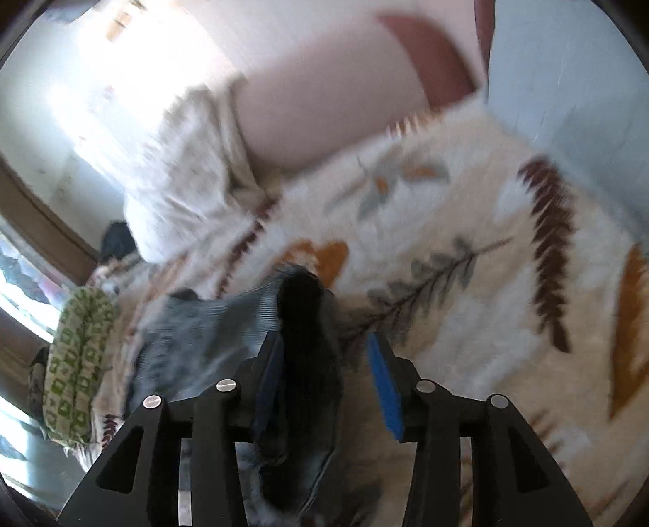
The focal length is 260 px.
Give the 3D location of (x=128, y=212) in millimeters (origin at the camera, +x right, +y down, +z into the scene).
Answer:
(-509, -137, 513)

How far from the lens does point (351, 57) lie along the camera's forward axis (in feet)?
1.10

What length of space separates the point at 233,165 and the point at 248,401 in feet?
1.45

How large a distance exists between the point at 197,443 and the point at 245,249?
33.8 cm

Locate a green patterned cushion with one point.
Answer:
(75, 360)

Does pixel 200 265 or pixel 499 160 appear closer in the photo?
pixel 499 160

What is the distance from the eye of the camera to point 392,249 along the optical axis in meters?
0.24

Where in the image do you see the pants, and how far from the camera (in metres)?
(307,326), 0.172 metres

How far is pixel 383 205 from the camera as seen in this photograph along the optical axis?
278mm

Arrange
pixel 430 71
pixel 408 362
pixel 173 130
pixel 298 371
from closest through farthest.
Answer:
pixel 408 362, pixel 298 371, pixel 430 71, pixel 173 130

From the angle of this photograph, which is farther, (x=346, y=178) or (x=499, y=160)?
(x=346, y=178)

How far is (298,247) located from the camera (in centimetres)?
31.0

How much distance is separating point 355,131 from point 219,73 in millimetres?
487

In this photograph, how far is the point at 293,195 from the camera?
15.62 inches

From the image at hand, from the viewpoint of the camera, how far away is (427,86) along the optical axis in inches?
13.06

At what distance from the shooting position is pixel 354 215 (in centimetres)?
29.3

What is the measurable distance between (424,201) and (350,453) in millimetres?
245

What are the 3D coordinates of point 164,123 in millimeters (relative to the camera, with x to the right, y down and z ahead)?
(-347, -309, 412)

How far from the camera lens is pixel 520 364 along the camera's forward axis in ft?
0.41
